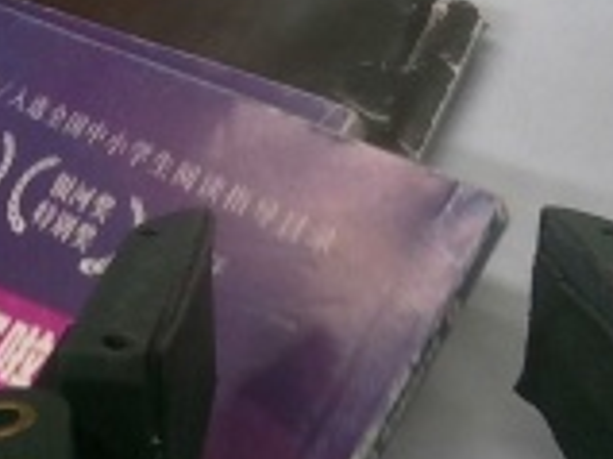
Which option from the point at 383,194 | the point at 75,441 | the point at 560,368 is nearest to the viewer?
the point at 75,441

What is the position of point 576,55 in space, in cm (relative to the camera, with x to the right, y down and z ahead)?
(4.7, -3.0, 14.6)

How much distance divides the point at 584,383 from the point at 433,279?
23mm

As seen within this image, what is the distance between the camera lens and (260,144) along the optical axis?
12.6 centimetres

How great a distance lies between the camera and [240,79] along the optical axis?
148 mm

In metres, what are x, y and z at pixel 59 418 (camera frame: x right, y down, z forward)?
(-0.020, 0.015, 0.068)

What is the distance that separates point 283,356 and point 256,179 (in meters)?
0.030

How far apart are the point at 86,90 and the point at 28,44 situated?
0.073 ft

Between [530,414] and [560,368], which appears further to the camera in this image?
[530,414]

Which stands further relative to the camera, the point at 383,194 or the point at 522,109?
the point at 522,109

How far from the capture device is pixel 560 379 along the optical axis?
0.300 feet

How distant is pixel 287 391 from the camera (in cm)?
10.2

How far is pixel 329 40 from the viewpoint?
157 mm

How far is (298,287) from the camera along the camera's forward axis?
109 mm

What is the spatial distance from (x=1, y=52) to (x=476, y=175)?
93 millimetres

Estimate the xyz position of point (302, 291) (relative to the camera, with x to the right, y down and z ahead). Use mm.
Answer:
(0, 8, 109)

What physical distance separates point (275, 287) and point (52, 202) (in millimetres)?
47

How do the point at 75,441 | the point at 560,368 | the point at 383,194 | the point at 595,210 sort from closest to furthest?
the point at 75,441
the point at 560,368
the point at 383,194
the point at 595,210

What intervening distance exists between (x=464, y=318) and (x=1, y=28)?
0.343 feet

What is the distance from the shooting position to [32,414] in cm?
6.8

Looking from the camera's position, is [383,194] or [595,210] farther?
[595,210]

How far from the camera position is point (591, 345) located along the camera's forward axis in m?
0.083

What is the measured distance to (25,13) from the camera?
16.3 cm
